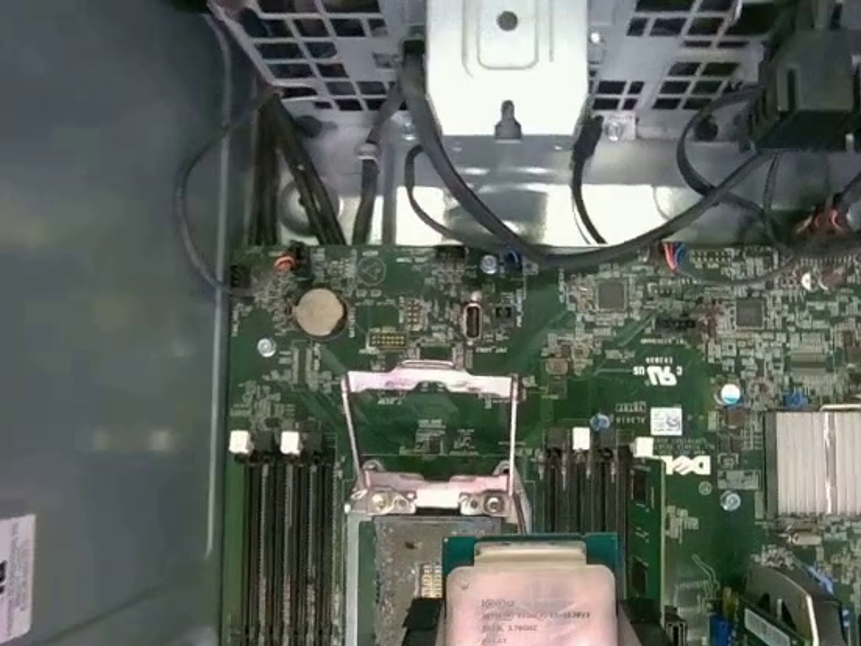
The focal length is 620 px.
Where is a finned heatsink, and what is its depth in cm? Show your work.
Pixel: (827, 462)
Edges: (824, 410), (827, 516)
Size in pixels = √((827 - 824)² + (516 - 410)²) = 106 px
True size ≈ 4.2 cm
Depth = focal length × true size / size in pixels = 620 × 4.2 / 106 = 24.6 cm
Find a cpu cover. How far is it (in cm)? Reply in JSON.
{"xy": [429, 379], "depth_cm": 21.4}
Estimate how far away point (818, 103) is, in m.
0.189
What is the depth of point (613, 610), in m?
0.152
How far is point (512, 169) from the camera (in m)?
0.281
